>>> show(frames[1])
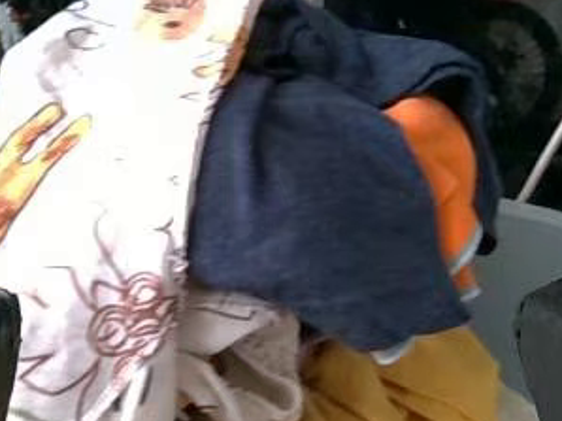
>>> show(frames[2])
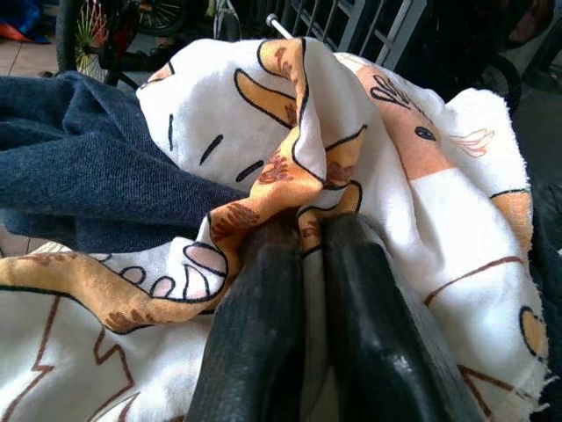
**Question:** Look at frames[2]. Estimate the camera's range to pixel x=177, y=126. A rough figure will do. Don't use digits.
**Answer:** Nine centimetres

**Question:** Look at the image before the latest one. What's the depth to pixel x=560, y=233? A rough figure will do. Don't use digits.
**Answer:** Fifty-seven centimetres

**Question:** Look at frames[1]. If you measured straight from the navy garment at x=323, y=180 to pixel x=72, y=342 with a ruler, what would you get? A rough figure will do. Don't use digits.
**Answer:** Eleven centimetres

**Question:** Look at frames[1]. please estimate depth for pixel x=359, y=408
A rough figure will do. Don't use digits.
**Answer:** Thirty-three centimetres

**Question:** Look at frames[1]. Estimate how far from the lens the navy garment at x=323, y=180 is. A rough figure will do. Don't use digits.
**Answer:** Twenty-eight centimetres

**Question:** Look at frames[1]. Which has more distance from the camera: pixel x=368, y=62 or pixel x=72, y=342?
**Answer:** Pixel x=368, y=62

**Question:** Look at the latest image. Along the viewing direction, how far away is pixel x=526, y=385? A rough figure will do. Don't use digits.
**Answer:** Seven centimetres

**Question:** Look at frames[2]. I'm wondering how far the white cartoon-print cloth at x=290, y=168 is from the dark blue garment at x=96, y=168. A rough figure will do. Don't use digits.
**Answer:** Five centimetres

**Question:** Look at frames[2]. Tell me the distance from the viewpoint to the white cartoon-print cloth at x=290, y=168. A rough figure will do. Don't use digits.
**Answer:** Eight centimetres

